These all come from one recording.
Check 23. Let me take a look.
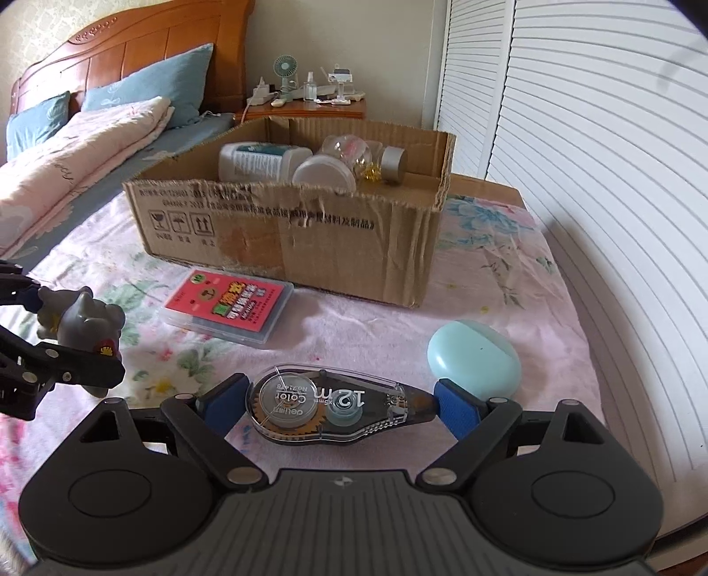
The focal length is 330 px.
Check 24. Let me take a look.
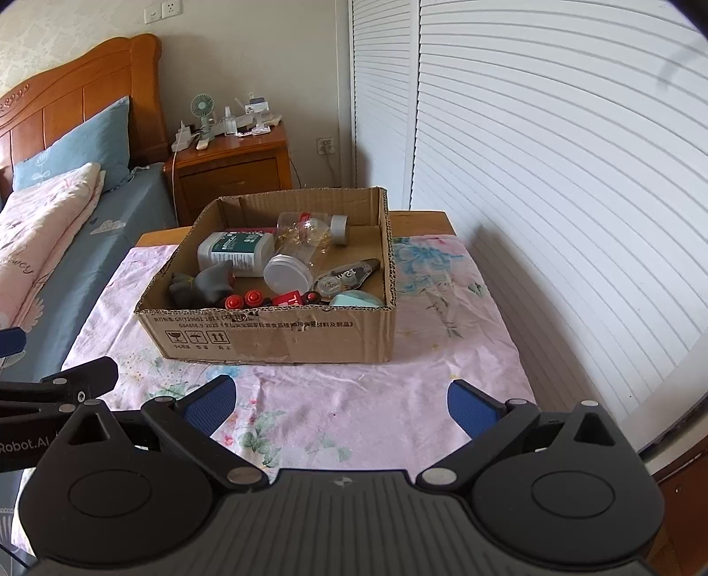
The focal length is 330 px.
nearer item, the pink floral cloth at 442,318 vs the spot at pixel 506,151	The pink floral cloth at 442,318.
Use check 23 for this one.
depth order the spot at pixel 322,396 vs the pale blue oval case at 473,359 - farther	The pale blue oval case at 473,359.
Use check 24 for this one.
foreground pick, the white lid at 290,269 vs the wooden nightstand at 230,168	The white lid.
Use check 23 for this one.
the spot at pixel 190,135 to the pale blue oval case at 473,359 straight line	110.3 centimetres.
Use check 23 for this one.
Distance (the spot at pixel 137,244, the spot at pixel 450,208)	33.5 centimetres.
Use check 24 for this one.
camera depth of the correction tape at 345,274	36.9 centimetres.
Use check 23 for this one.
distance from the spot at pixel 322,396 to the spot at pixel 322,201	11.1 centimetres.
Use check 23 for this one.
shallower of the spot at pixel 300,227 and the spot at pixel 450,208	The spot at pixel 300,227.
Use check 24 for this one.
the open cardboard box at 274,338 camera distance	29.2 centimetres.
